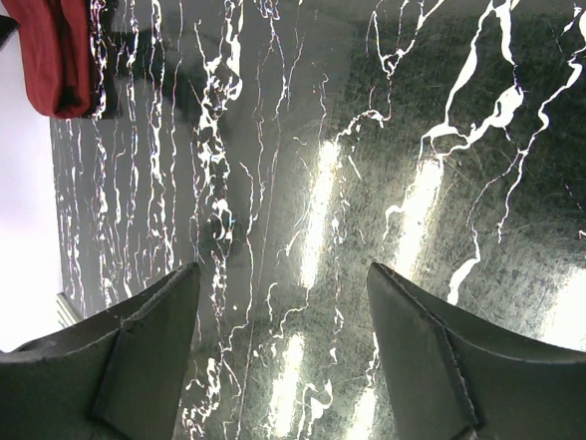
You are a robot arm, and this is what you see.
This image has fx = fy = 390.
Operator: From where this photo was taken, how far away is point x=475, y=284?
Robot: Approx. 223 millimeters.
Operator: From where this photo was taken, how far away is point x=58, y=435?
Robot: Approx. 61 millimeters.
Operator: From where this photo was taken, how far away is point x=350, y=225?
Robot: Approx. 276 millimeters.
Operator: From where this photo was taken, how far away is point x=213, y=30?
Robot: Approx. 342 millimeters.
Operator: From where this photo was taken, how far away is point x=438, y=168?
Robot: Approx. 226 millimeters.
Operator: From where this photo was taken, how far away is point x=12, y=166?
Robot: Approx. 717 millimeters.
